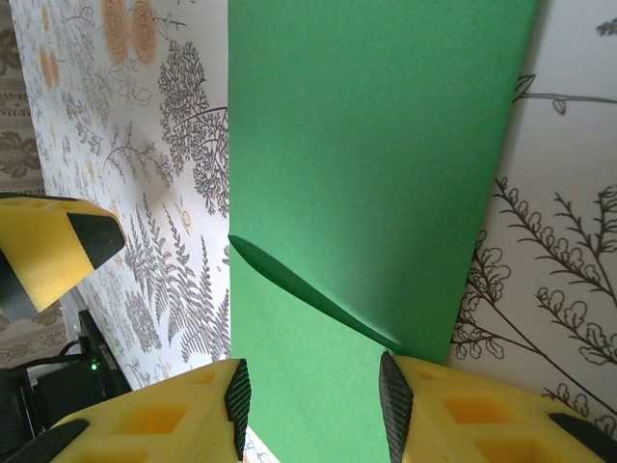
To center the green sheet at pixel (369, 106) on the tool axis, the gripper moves 0.013 m to the right and 0.061 m up.
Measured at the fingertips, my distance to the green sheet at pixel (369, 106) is 0.067 m.
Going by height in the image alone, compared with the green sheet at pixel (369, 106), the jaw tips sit lower.
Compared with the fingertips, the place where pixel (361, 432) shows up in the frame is lower.
